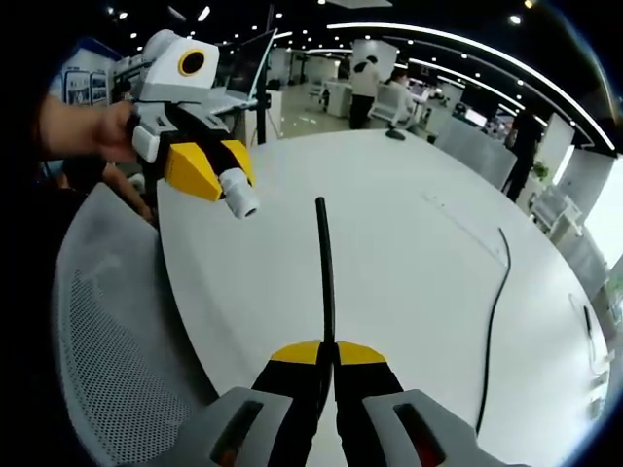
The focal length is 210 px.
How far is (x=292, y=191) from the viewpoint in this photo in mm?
424

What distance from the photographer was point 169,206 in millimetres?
354

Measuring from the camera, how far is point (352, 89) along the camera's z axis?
8.659 ft

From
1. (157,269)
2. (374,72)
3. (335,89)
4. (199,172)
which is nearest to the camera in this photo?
(199,172)

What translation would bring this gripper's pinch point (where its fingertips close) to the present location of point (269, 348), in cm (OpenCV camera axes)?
(-6.4, 6.3, 8.7)

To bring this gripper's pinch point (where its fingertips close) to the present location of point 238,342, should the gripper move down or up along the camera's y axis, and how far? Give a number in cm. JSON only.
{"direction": "down", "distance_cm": 5.8}

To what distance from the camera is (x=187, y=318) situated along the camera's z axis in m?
0.216

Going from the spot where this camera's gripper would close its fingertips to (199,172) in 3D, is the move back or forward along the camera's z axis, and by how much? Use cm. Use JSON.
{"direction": "back", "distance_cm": 2.5}

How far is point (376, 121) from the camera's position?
2.738 meters

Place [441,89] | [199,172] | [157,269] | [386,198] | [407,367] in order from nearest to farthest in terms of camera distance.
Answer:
[199,172], [407,367], [157,269], [386,198], [441,89]

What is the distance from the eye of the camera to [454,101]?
11.590 ft

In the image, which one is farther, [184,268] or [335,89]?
[335,89]

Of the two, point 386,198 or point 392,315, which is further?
point 386,198

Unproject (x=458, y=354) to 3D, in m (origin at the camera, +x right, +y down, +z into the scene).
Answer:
(0.201, 0.164, 0.217)

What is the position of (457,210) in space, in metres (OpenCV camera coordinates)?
(0.376, -0.087, 0.476)

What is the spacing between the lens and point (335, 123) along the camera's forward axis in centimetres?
332.2

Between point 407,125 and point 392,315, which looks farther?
point 407,125

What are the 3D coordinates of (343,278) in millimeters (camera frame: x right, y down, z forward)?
(32, 53, 292)

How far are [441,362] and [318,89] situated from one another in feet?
16.014

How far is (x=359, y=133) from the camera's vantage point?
0.779 m

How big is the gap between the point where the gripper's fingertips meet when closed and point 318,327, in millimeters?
122

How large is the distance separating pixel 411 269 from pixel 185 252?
37.5cm

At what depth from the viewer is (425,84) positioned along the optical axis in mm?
2306

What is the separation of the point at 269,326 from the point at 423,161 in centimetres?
76.0

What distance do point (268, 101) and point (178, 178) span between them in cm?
69.5

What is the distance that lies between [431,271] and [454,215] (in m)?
0.238

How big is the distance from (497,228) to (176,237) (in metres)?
0.823
